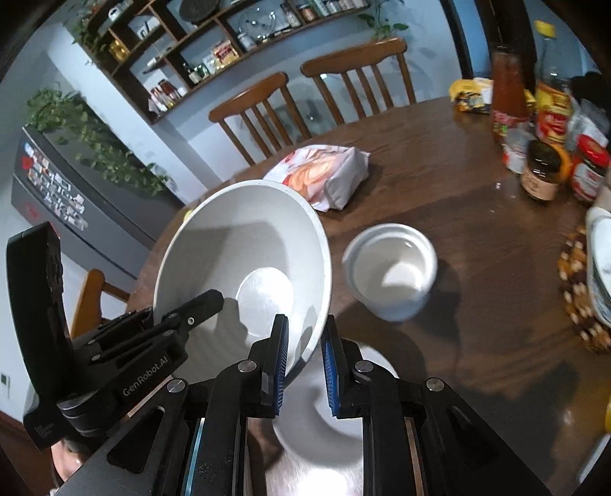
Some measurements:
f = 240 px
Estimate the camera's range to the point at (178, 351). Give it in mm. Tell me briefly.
The point at (178, 351) sits about 102 mm away.
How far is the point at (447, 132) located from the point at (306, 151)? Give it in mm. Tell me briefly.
Around 285 mm, point to point.
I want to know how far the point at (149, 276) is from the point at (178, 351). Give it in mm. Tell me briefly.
Roughly 581 mm in a straight line.
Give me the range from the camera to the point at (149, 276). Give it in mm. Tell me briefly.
Roughly 554 mm from the viewpoint.
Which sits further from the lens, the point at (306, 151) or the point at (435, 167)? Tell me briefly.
The farther one is the point at (306, 151).
